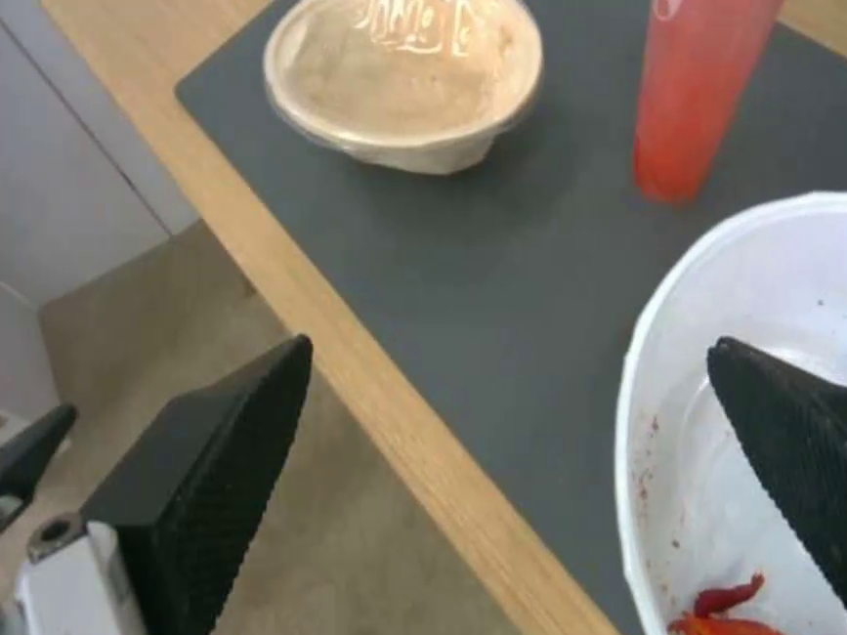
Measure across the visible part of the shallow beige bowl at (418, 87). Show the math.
True span ≈ 19.6 cm
Edge pixels: (267, 87), (536, 87)
Span in pixels = 536 - 267 = 269 px
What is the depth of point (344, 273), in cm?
36.1
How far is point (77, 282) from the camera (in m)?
1.367
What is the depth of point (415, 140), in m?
0.306
